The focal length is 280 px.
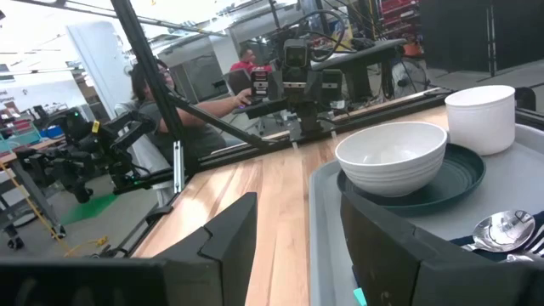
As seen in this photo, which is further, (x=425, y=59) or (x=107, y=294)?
(x=425, y=59)

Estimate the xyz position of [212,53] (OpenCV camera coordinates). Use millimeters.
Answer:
(-936, -1588, 4336)

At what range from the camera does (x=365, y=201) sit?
0.308 feet

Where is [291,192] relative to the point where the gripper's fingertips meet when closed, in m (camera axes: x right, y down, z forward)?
(0.026, 0.052, 0.415)

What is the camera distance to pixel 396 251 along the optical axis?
6.7 centimetres

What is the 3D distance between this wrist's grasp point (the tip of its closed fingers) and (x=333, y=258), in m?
0.257

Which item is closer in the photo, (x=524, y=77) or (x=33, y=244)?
(x=524, y=77)

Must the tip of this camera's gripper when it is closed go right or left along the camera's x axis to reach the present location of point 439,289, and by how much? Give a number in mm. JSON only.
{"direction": "right", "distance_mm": 22}

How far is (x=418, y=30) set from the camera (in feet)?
13.003

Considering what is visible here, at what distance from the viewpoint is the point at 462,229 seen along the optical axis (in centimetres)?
31.2

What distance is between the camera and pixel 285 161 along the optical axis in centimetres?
68.1

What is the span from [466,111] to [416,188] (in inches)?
6.74

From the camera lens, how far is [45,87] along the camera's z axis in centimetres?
373.6

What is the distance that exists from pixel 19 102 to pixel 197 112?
167.65 inches

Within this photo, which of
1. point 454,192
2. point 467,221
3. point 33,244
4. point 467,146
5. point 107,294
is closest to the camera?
point 107,294

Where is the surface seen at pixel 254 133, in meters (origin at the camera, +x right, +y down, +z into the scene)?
(-0.052, -0.061, 0.797)

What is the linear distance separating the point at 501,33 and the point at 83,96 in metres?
5.511

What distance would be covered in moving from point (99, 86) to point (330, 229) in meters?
4.441

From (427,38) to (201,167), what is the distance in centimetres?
425.5

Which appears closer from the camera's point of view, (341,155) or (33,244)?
(341,155)

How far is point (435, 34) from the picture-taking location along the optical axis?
3.772m

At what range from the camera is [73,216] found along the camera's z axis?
383.3 centimetres

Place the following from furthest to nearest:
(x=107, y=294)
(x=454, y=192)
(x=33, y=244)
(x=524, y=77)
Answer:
1. (x=33, y=244)
2. (x=524, y=77)
3. (x=454, y=192)
4. (x=107, y=294)

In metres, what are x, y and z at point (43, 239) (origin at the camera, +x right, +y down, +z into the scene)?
(-2.852, 1.045, 3.424)

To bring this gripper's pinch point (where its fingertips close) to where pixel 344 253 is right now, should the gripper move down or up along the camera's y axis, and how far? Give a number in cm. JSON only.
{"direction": "down", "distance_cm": 10.2}

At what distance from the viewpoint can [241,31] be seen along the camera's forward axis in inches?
167.44

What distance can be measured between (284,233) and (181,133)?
486 mm
